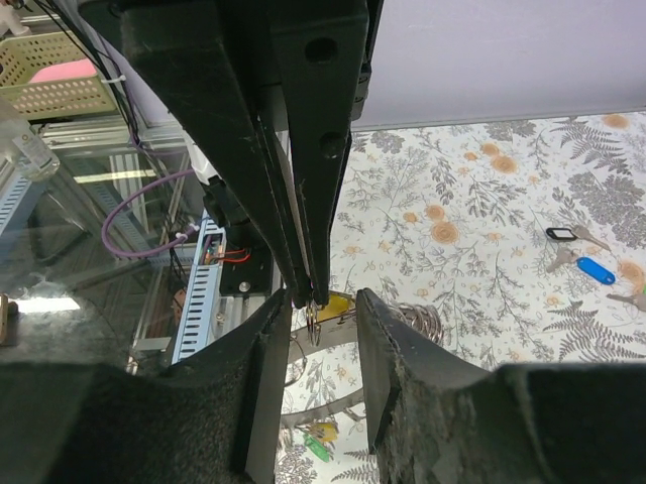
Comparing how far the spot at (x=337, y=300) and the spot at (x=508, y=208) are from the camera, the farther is the spot at (x=508, y=208).
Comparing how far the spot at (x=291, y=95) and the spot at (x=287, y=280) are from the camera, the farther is the spot at (x=287, y=280).
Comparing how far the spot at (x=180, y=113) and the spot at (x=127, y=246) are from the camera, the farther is the spot at (x=127, y=246).
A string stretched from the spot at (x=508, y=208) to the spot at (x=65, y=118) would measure 88 centimeters.
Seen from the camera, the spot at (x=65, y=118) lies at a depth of 82 centimeters.
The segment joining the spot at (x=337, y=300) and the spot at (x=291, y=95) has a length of 10 centimeters.
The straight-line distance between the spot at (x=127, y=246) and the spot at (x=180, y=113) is 57 centimeters.
